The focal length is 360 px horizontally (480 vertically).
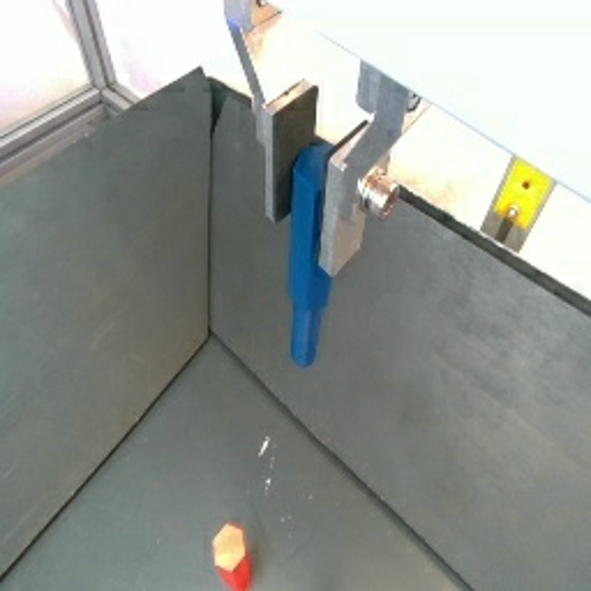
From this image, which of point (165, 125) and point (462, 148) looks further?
point (165, 125)

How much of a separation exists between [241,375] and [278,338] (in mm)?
59

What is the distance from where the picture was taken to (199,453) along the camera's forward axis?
0.375 m

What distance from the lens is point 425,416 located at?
0.333m

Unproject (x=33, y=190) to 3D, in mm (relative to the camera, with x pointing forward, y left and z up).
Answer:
(329, 234, 74)

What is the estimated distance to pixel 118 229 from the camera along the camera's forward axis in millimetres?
375

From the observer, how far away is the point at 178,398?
15.89 inches

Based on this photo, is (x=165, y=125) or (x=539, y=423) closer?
(x=539, y=423)

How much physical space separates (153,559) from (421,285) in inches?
12.20

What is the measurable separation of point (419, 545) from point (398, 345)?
143 millimetres

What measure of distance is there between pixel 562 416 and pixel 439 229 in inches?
5.89

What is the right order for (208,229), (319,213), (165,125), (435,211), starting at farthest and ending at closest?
(208,229) → (165,125) → (435,211) → (319,213)

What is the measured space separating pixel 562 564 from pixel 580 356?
12.6 cm

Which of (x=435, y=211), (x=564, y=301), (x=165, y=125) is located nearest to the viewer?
(x=564, y=301)

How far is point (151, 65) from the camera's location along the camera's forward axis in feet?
2.207

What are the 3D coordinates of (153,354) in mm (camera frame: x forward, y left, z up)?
(395, 148, -46)

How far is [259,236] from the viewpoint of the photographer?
409 mm

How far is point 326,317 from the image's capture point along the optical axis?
374mm

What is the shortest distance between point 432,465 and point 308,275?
0.244 meters

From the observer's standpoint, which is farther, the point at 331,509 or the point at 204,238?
the point at 204,238

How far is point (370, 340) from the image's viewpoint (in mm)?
355

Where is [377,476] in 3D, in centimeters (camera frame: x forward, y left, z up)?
(35.1, -8.7, -13.1)

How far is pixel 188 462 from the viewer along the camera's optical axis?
369mm
